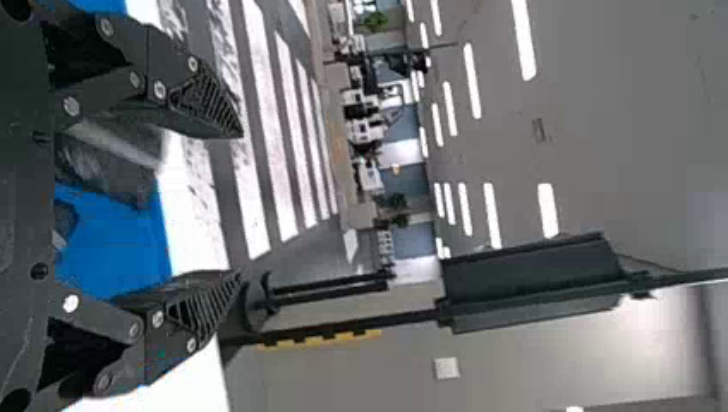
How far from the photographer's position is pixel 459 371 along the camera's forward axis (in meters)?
2.231

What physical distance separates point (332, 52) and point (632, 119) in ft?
17.291

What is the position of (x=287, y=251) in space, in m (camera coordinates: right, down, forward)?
(-0.676, 0.414, 3.272)

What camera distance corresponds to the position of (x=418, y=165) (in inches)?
494.34

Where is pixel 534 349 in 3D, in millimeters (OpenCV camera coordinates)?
(1017, 867, 2204)

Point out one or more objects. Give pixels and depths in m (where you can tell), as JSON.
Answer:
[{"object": "black packet", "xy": [109, 167]}, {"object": "blue bin", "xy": [117, 248], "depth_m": 0.273}]

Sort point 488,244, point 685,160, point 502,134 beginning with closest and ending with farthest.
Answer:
1. point 685,160
2. point 502,134
3. point 488,244

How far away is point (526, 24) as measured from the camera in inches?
155.25

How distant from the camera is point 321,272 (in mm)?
4452

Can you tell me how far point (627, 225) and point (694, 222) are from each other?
63.0 centimetres

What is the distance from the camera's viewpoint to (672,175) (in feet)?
7.296

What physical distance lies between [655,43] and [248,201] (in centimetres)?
274.2

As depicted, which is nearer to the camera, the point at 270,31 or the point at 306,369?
the point at 306,369

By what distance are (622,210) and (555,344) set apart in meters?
1.263

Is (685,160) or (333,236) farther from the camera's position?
(333,236)

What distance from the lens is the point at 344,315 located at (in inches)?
96.53

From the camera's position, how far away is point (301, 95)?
4.752 m

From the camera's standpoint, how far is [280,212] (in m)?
3.250
